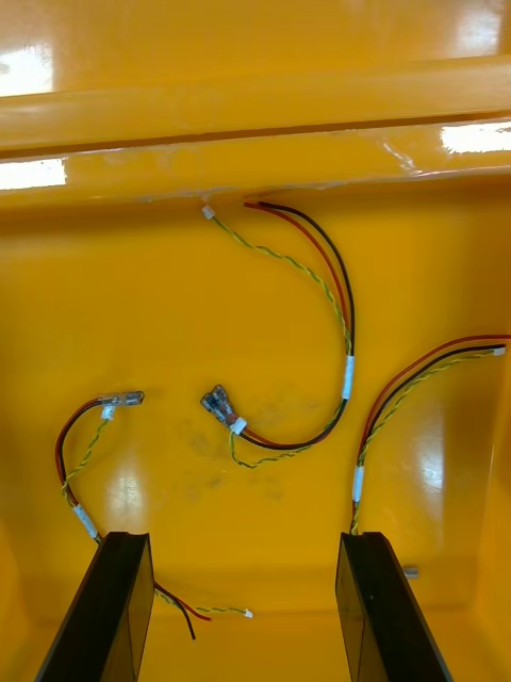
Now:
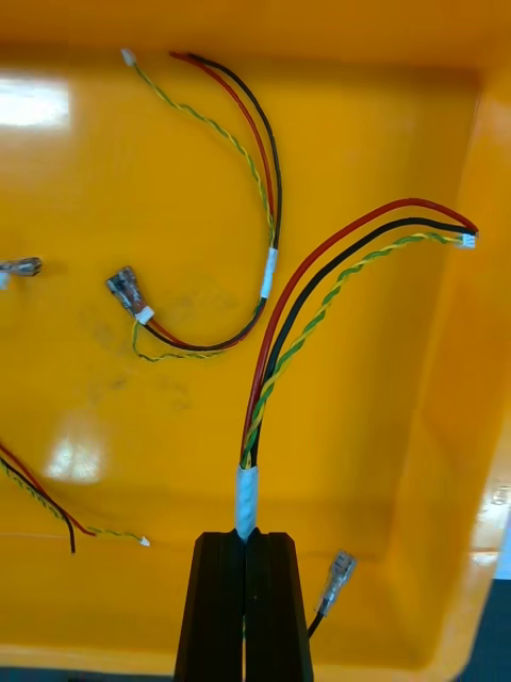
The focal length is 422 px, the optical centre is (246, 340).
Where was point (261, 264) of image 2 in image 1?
[339, 369]
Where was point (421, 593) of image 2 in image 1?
out of view
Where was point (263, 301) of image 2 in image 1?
[344, 401]
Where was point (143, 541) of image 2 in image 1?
[246, 614]
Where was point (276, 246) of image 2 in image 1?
[352, 353]
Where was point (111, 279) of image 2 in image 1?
[205, 399]
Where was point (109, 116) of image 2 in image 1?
[193, 262]
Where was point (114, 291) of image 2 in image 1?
[210, 409]
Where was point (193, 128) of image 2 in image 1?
[269, 263]
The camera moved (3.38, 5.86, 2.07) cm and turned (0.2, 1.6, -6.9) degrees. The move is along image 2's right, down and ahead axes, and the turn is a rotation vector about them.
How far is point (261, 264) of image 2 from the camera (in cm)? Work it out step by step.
Match in image 1: (339, 369)
Lens distortion: small
Corrected for the turn = (339, 369) rotated by (-0.2, -1.6, 6.9) degrees = (323, 381)
Shift in y = 381 - 264 = 117 px
Pixels from centre = 381 - 340 = 41 px
Depth = (focal length × move down - pixels from centre × move ahead) / shift = (422 × 5.86 - 41 × 2.07) / 117 = (2472.92 - 84.87) / 117 = 2388.05 / 117 = 20.4 cm
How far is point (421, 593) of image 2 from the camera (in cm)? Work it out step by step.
Match in image 1: out of view, so can't triangulate
Depth ≈ 21.5 cm
